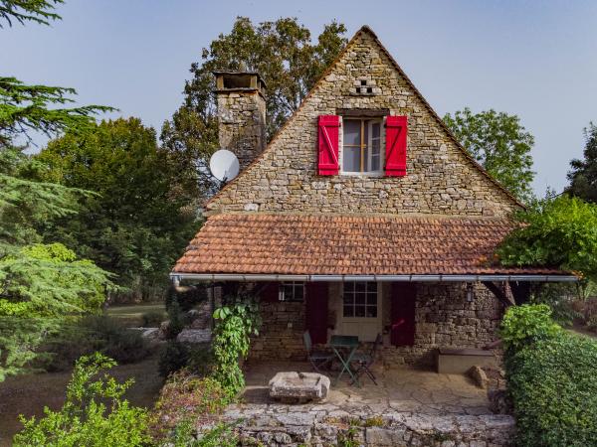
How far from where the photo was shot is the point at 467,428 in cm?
616

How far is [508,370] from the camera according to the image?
6.65 m

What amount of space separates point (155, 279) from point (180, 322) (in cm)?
618

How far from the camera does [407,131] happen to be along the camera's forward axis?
934 centimetres

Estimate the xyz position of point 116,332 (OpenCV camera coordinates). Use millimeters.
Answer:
(-5905, 3543, 13766)

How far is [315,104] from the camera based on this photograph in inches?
373

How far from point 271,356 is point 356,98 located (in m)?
6.10

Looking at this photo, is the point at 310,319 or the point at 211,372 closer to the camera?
the point at 211,372

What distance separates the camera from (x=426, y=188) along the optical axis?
934 centimetres

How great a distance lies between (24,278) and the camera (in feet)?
23.6

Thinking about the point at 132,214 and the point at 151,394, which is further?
the point at 132,214

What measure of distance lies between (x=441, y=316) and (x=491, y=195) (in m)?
2.90

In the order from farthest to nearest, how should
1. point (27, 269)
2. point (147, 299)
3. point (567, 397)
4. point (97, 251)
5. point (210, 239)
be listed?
point (147, 299), point (97, 251), point (210, 239), point (27, 269), point (567, 397)

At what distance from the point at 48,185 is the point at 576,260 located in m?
9.42

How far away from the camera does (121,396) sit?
9977 millimetres

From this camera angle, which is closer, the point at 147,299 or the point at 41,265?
the point at 41,265

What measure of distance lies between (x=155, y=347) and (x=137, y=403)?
16.9ft

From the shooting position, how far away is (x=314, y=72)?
19031 millimetres

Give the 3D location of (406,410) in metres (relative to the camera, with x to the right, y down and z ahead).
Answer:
(1.73, 3.01, 6.79)

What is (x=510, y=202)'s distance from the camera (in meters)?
9.30

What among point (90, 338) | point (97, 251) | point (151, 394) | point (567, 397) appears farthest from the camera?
point (97, 251)

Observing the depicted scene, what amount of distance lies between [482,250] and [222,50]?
15387mm

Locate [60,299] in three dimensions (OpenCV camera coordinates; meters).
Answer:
(-4.62, 1.48, 8.20)
